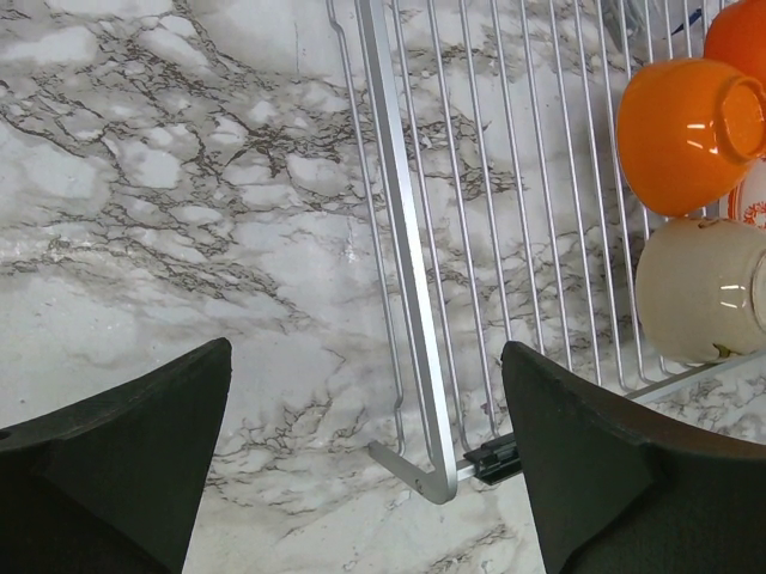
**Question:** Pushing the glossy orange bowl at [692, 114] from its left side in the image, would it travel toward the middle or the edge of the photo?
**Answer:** the edge

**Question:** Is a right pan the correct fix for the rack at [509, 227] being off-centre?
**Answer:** yes

